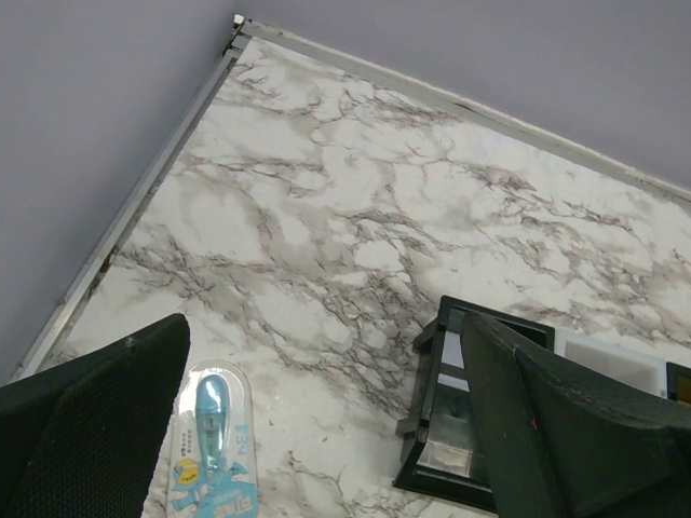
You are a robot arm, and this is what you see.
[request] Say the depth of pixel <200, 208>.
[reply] Depth: 535 millimetres.
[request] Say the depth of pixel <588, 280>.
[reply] Depth: 584 millimetres.
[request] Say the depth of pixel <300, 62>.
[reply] Depth: 645 millimetres.
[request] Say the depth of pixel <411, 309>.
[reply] Depth: 529 millimetres.
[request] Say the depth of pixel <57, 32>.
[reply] Depth: 370 millimetres.
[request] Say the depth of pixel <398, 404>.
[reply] Depth: 486 millimetres.
